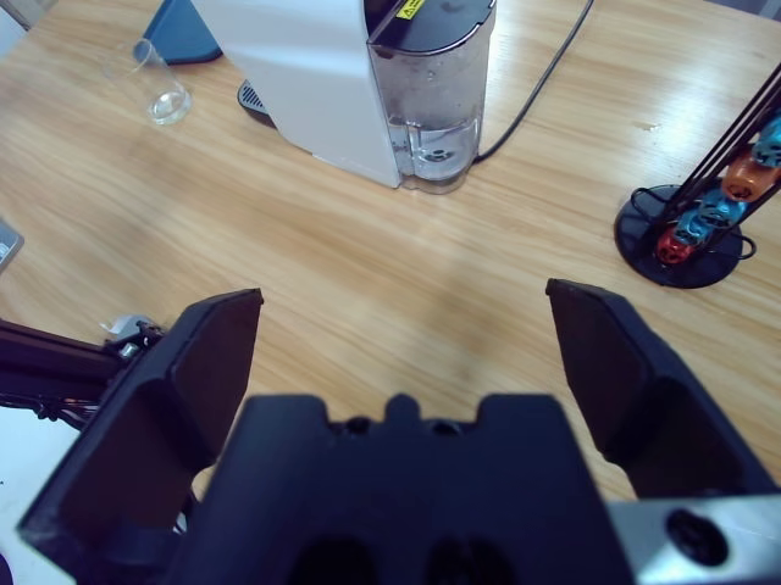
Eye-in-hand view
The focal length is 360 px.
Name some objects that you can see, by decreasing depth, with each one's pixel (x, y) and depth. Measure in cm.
1. clear glass cup: [136, 68]; 44.4 cm
2. black capsule holder: [648, 212]; 35.3 cm
3. white coffee machine: [391, 93]; 29.9 cm

